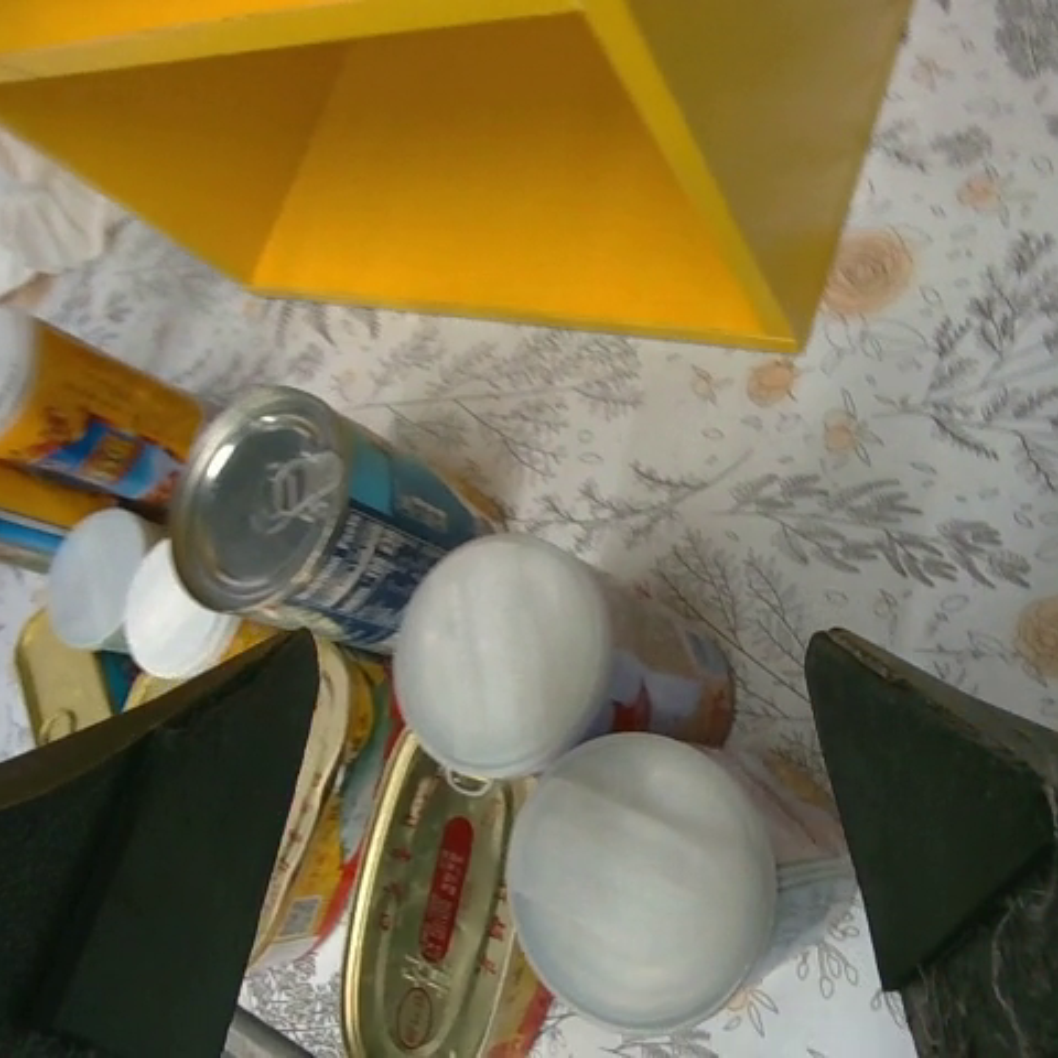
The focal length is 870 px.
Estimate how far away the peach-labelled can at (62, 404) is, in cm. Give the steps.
Physical size ~ 5.7 cm
Edge pixels: (37, 466), (87, 346)
Apparent size = sqrt((87 - 37)**2 + (466 - 346)**2) = 130 px
Distance = focal length * physical size / apparent size = 870 * 5.7 / 130 = 38.1 cm
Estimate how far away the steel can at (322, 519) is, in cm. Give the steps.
Physical size ~ 7.5 cm
Edge pixels: (261, 619), (373, 438)
Apparent size = sqrt((373 - 261)**2 + (619 - 438)**2) = 213 px
Distance = focal length * physical size / apparent size = 870 * 7.5 / 213 = 30.6 cm
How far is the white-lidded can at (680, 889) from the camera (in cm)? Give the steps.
Physical size ~ 6.3 cm
Edge pixels: (580, 748), (747, 984)
Apparent size = sqrt((747 - 580)**2 + (984 - 748)**2) = 289 px
Distance = focal length * physical size / apparent size = 870 * 6.3 / 289 = 19.0 cm
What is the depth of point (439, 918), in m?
0.31
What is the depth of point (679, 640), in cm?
28.5
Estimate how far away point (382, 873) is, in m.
0.32
